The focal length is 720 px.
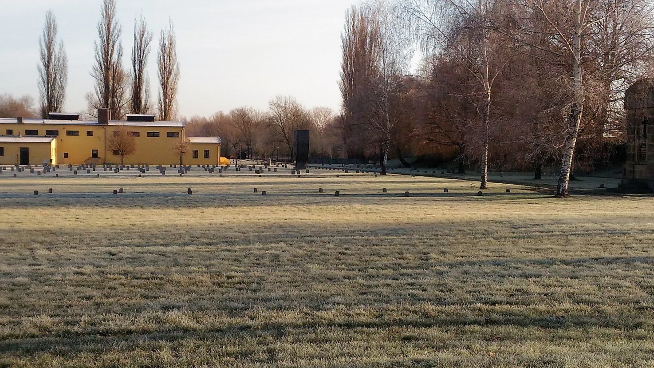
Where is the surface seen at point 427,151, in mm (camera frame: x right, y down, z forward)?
(7820, -2541, 57213)

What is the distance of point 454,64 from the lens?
112ft

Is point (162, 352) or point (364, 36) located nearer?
point (162, 352)

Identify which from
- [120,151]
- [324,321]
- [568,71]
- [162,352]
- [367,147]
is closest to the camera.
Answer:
[162,352]

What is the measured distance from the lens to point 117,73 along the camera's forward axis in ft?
232

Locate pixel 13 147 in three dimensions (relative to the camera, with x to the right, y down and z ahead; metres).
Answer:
(-27.40, -3.18, 61.83)

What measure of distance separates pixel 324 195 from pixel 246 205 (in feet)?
15.7

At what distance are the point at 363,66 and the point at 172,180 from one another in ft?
91.5

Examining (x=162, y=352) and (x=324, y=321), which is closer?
(x=162, y=352)

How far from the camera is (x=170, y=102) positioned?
72.5m

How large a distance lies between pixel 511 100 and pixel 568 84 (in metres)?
12.0

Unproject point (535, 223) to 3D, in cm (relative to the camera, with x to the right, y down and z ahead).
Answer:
(447, 85, 1574)

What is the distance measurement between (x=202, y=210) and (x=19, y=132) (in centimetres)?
5367

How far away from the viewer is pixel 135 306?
7.14m

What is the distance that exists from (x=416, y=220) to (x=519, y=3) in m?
9.46

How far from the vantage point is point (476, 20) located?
2381 centimetres

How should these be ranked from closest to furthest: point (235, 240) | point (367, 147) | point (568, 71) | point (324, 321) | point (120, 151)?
point (324, 321), point (235, 240), point (568, 71), point (367, 147), point (120, 151)

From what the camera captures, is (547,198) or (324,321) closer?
(324,321)

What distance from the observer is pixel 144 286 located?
8.16 meters

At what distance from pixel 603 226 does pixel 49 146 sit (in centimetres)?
5643

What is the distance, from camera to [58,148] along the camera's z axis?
215 ft

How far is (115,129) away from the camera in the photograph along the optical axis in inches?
2614

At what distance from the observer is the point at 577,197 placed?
24.5 m
